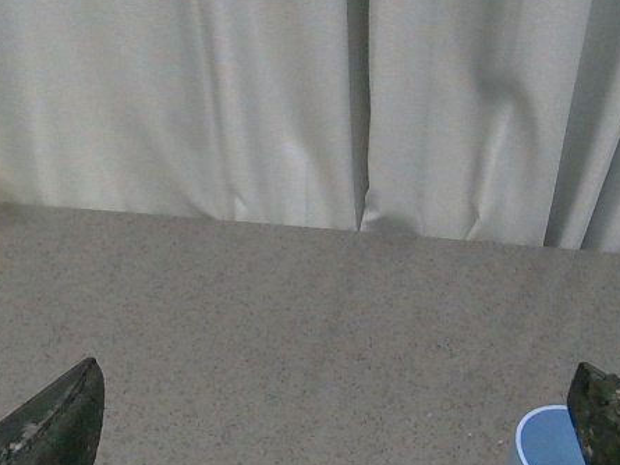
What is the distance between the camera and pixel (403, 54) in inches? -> 23.5 in
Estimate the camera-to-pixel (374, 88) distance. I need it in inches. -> 24.2 in
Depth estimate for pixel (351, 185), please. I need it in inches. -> 26.9 in
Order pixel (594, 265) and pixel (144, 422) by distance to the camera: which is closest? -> Pixel (144, 422)
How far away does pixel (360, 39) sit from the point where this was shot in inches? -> 24.2 in
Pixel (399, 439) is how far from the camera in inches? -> 16.6 in
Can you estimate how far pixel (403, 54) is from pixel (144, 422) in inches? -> 17.3 in
